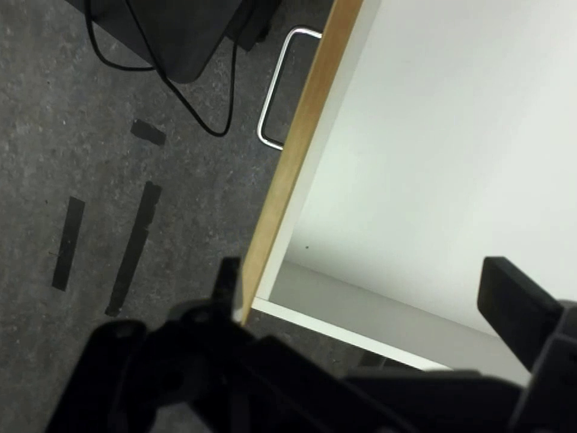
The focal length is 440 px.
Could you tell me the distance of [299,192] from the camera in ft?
1.314

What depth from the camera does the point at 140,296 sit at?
1357 millimetres

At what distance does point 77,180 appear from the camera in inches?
48.17

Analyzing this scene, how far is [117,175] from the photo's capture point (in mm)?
1210

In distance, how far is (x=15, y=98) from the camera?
3.797 ft

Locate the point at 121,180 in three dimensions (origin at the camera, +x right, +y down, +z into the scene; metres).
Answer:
(-0.468, -0.100, 1.215)

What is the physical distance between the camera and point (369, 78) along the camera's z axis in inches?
17.38

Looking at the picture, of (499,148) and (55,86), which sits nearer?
(499,148)

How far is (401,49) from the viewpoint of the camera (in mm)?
428

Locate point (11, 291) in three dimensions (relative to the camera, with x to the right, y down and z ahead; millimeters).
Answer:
(-888, 240, 1380)

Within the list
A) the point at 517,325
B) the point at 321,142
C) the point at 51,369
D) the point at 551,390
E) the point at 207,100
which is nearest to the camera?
the point at 551,390

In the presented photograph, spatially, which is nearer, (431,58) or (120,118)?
(431,58)

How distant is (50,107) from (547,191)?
46.09 inches

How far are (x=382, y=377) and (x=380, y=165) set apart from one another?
0.393 meters

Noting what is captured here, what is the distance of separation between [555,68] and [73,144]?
3.732 feet

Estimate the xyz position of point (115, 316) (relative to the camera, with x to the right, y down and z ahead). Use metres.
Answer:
(-0.555, 0.321, 1.395)

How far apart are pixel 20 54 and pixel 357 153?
1065 mm

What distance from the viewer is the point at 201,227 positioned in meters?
1.253

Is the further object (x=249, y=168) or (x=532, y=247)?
(x=249, y=168)

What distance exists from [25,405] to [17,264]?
0.615m

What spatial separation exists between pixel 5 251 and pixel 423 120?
134.7 cm

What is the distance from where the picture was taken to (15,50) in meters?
1.117

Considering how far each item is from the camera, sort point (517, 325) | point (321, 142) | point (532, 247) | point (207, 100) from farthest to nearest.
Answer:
1. point (207, 100)
2. point (532, 247)
3. point (321, 142)
4. point (517, 325)
